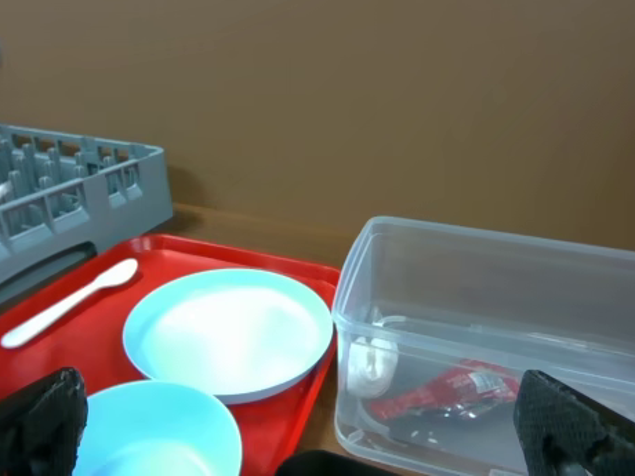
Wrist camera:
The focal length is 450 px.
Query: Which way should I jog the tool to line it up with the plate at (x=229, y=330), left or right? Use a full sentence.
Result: To line up with the plate at (x=229, y=330), the gripper must shift left.
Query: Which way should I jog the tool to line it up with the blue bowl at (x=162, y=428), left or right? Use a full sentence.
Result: To line up with the blue bowl at (x=162, y=428), the gripper must shift left.
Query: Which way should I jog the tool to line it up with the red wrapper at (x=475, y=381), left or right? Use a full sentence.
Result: To line up with the red wrapper at (x=475, y=381), the gripper must shift right.
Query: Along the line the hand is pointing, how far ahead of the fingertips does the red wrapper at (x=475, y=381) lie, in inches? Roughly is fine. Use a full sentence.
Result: The forward distance from the fingertips along the gripper's axis to the red wrapper at (x=475, y=381) is 6 in.
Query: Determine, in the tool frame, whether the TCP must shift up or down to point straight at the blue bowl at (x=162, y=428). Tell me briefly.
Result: Shift down.
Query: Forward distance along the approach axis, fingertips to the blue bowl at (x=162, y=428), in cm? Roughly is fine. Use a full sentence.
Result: The blue bowl at (x=162, y=428) lies ahead of the gripper tips, along the gripper axis, by 14 cm.
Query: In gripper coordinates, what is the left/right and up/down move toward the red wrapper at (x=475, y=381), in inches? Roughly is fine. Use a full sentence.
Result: The gripper should go 4 in to the right and 5 in down.
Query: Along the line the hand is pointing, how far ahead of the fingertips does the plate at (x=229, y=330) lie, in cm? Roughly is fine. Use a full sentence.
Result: The plate at (x=229, y=330) lies ahead of the gripper tips, along the gripper axis, by 27 cm.
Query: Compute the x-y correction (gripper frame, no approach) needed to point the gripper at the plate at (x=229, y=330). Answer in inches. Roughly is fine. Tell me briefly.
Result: You'd move 3 in to the left and 8 in down.
